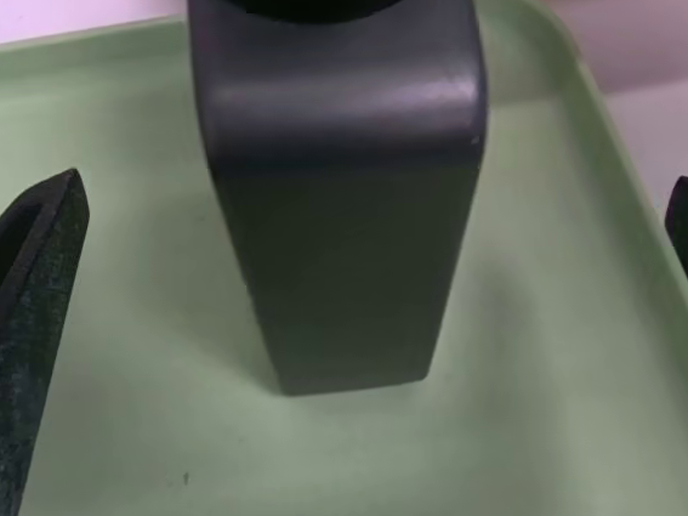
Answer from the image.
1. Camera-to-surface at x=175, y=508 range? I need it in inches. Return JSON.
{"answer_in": 6.6}
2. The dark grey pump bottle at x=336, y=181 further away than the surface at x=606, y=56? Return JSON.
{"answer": false}
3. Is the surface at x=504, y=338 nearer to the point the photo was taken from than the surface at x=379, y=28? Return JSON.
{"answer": false}
